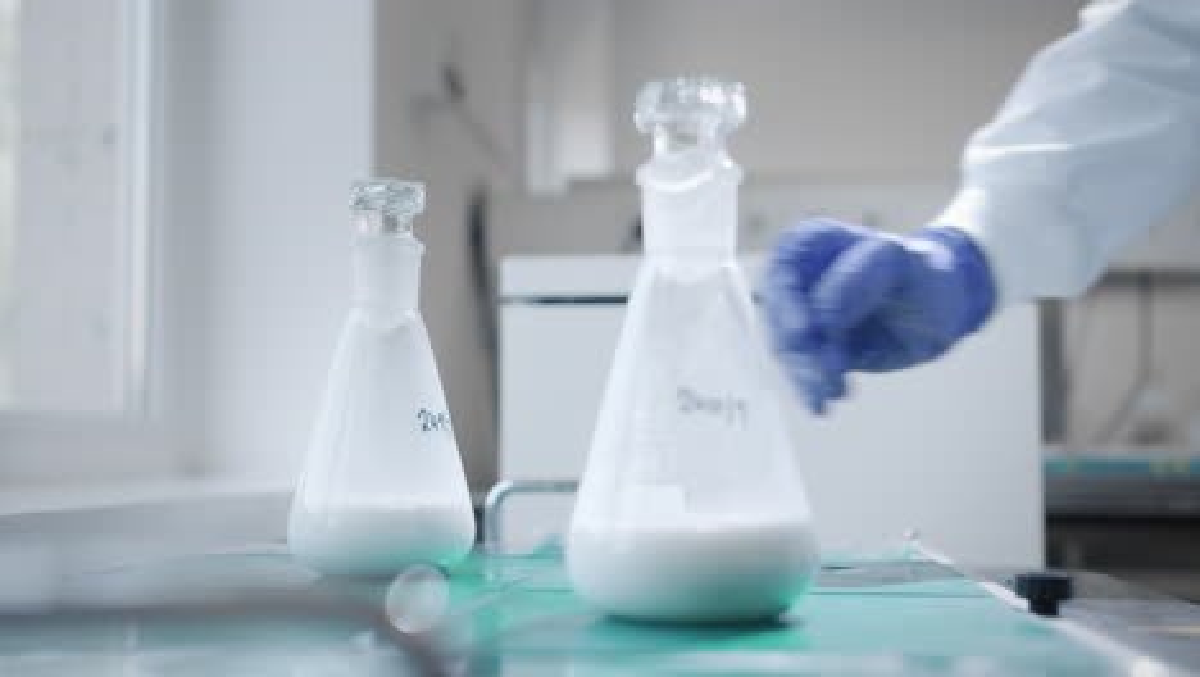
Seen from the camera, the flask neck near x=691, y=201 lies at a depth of 64 centimetres.
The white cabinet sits 150 centimetres from the camera.
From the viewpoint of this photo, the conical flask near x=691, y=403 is 63 centimetres away.
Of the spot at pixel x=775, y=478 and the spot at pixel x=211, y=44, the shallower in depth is the spot at pixel x=775, y=478.
